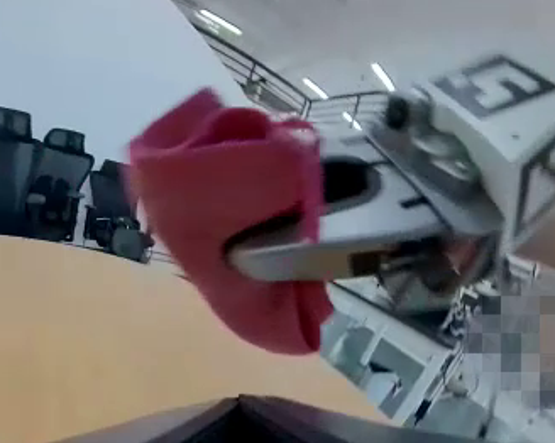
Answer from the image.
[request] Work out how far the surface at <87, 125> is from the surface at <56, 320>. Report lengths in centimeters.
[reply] 245.7 cm
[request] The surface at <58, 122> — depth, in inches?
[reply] 69.7 in
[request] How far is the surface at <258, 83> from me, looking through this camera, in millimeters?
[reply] 5262 mm
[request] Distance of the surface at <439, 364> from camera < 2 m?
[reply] Yes
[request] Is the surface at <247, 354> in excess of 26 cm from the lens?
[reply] Yes
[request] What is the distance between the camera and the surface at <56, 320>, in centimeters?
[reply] 25.1 cm
